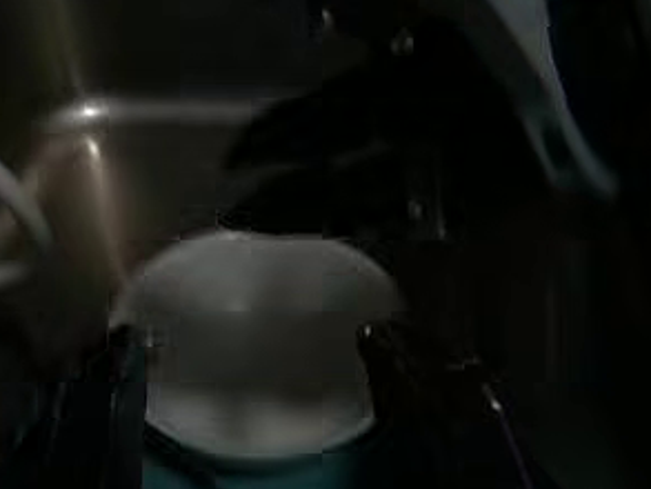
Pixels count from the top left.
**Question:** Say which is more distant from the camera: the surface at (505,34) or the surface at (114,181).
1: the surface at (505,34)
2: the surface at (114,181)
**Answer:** 2

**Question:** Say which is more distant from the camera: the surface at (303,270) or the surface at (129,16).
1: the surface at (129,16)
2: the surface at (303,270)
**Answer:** 1

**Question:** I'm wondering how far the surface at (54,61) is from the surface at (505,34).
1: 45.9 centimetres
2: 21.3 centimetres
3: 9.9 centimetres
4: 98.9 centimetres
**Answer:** 1

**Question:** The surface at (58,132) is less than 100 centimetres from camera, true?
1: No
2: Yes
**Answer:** 2

